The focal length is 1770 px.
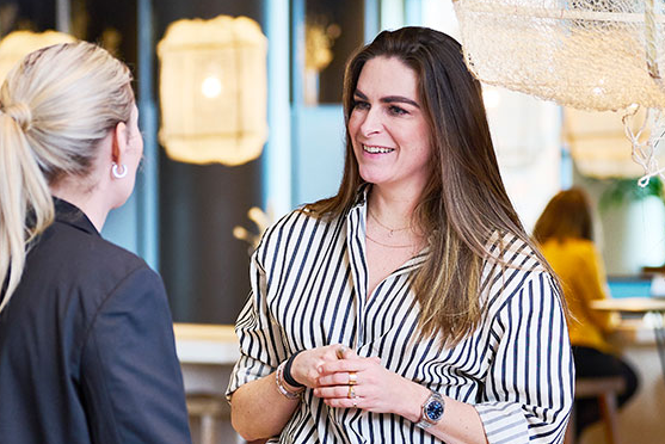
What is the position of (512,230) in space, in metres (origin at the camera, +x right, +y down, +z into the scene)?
(0.27, 0.01, 2.72)

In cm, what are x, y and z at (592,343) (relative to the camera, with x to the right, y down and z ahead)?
(132, 62, 908)

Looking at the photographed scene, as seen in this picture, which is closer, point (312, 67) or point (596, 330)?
point (596, 330)

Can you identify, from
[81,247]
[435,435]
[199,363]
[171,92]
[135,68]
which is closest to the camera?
[81,247]

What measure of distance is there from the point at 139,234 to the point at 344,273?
13.6m

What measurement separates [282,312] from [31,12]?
1353cm

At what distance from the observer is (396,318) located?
8.76 feet

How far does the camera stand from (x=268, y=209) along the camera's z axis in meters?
11.3

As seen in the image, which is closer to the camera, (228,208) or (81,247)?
(81,247)

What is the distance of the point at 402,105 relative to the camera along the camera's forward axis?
2.69 metres

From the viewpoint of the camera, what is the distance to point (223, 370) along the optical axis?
310 inches

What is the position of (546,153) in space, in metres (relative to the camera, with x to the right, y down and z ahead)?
(1.37, -0.44, 11.55)

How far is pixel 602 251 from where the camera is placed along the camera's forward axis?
1775cm

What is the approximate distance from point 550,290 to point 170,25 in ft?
27.7

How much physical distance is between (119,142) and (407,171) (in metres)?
0.69

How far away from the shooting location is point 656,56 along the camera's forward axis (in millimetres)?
2130

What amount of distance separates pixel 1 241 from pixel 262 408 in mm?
765

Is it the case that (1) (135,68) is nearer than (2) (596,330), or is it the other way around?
(2) (596,330)

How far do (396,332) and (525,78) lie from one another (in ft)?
1.50

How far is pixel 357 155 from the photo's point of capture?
2.77 meters

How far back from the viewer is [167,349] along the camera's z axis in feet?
6.70

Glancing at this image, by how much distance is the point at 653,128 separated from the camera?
8.20 feet

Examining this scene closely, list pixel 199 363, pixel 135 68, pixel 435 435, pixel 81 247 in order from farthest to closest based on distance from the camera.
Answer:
pixel 135 68 → pixel 199 363 → pixel 435 435 → pixel 81 247
